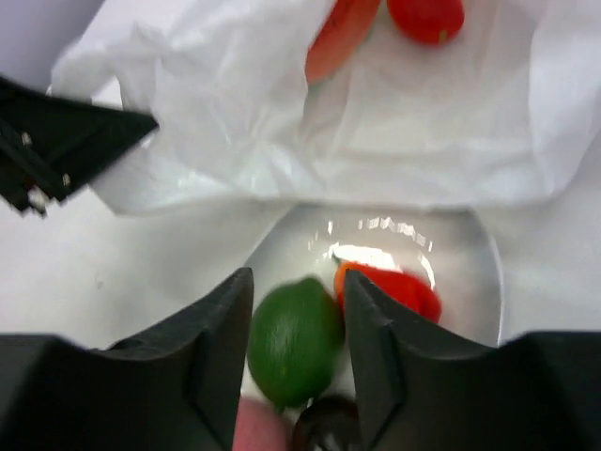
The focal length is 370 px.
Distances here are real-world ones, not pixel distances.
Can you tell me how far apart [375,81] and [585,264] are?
0.23 metres

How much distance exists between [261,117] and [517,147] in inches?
7.96

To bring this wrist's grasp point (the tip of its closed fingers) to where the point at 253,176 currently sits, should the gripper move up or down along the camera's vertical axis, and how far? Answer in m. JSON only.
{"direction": "up", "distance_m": 0.055}

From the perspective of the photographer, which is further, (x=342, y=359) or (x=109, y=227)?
(x=109, y=227)

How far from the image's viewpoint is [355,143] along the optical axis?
0.33 m

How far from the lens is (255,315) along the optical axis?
251 mm

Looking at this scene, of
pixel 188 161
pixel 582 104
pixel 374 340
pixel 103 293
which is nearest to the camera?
pixel 374 340

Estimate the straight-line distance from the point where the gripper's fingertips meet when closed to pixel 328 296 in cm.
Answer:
10.9

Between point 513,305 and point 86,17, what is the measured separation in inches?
27.31

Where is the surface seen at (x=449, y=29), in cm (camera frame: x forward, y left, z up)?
(32.2, -13.4, 17.1)

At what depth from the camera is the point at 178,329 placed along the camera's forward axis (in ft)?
0.27

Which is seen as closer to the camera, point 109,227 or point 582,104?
point 582,104

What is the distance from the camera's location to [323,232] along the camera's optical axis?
30.3cm

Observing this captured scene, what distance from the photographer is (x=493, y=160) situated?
0.945 feet

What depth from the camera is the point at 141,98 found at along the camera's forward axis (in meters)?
0.25

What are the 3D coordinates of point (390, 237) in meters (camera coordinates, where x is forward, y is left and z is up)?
(0.286, -0.072, -0.010)

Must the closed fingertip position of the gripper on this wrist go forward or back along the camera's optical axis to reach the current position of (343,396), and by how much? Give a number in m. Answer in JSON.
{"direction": "forward", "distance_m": 0.082}

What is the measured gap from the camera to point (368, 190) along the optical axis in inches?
10.57

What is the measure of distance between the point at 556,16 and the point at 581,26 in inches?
0.57

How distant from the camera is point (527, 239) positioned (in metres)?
0.26

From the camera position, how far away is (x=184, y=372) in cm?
6.6

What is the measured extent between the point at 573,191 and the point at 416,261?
0.12 metres

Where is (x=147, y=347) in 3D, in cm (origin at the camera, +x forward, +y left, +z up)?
(7.1, 2.9, -2.4)

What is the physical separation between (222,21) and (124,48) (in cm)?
6.2

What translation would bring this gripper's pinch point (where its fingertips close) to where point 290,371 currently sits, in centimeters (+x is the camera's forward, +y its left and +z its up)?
(7.8, 0.4, -7.0)

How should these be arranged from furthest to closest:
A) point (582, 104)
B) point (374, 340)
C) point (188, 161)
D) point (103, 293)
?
point (103, 293)
point (188, 161)
point (582, 104)
point (374, 340)

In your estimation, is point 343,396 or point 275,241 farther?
point 275,241
